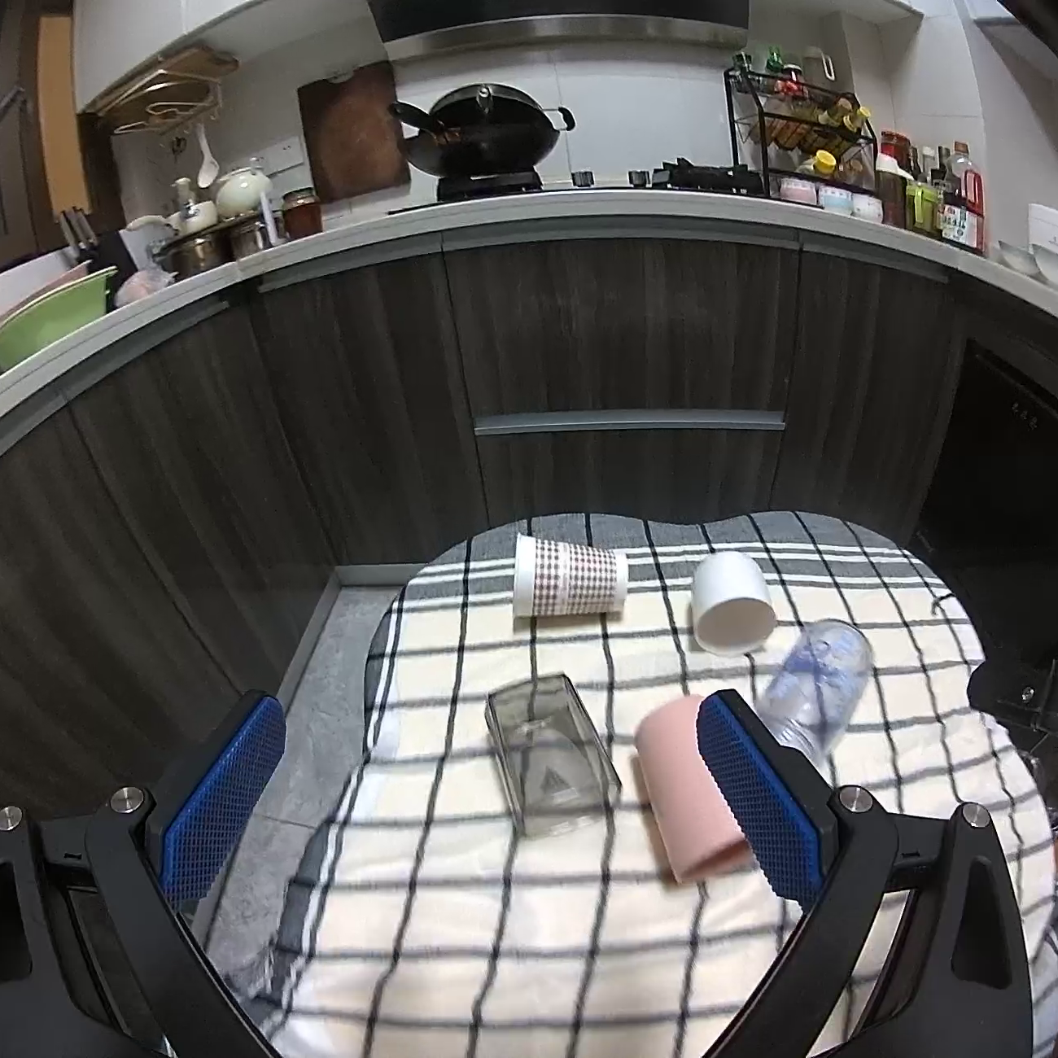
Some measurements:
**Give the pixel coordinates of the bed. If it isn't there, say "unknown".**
unknown

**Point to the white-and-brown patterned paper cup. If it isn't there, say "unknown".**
569,576

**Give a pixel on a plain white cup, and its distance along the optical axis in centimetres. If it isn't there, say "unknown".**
733,603, 34.2 centimetres

